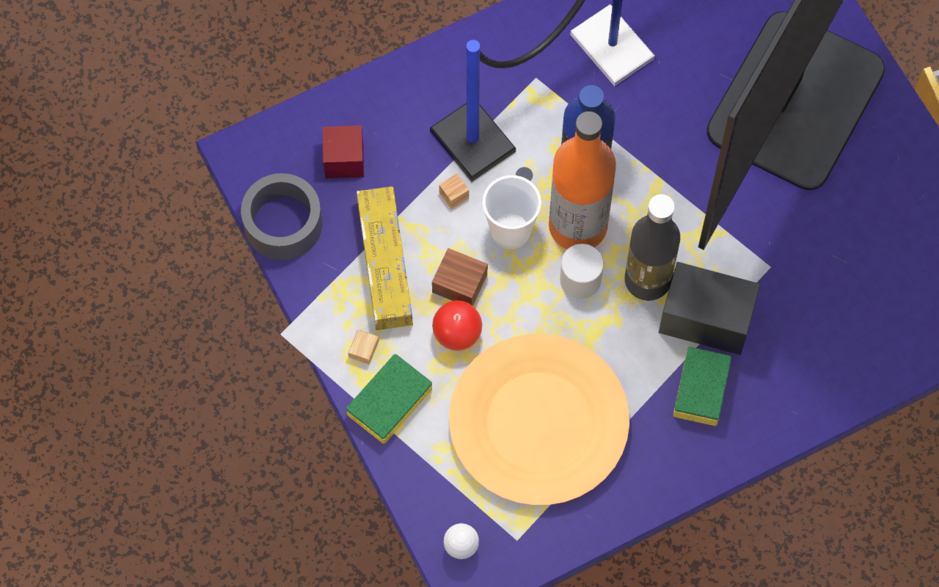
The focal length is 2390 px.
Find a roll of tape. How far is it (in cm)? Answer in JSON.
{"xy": [277, 190], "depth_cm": 306.6}
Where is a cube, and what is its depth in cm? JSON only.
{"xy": [342, 152], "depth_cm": 305.5}
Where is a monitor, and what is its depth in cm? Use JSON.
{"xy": [802, 100], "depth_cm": 312.7}
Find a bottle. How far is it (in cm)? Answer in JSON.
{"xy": [653, 251], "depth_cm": 289.6}
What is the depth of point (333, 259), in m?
3.056
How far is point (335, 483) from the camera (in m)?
3.766
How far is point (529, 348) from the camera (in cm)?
299.7
